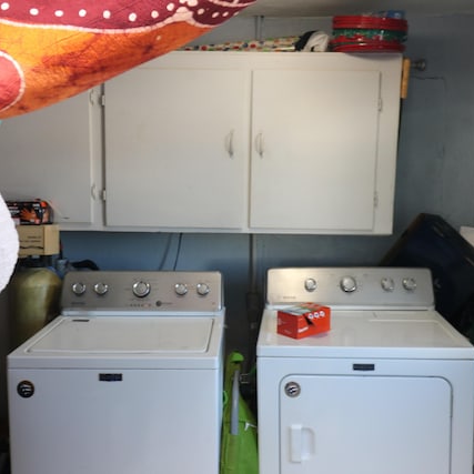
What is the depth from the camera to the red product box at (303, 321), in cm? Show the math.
Opposite edges: (276, 326), (331, 315)
True size parallel to the image plane ≈ 19.7 cm
Apparent size = √((331 − 276)² + (326 − 315)²) = 56 px
Focal length ≈ 600 px
Distance = focal length × true size / apparent size = 600 × 19.7 / 56 = 211.1 cm
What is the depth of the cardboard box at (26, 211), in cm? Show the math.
Opposite edges: (10, 213), (53, 211)
True size parallel to the image plane ≈ 17.1 cm
Apparent size = √((53 − 10)² + (213 − 211)²) = 43 px
Distance = focal length × true size / apparent size = 600 × 17.1 / 43 = 238.6 cm
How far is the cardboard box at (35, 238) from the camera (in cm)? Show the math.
Opposite edges: (18, 240), (60, 240)
True size parallel to the image plane ≈ 16.5 cm
Apparent size = 60 − 18 = 42 px
Distance = focal length × true size / apparent size = 600 × 16.5 / 42 = 235.7 cm
